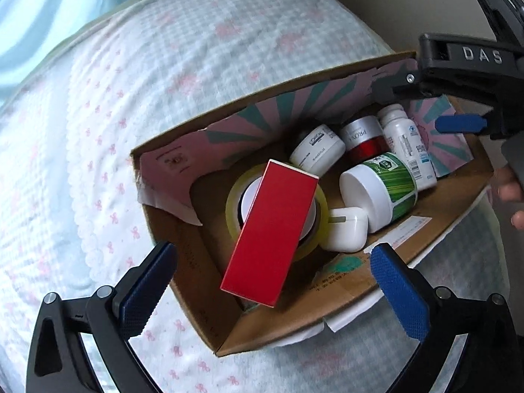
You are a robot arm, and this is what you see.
Of the cardboard box at <323, 282> and the red carton, the more remote from the camera is the cardboard box.
In reality, the red carton is 0.040 meters wide.
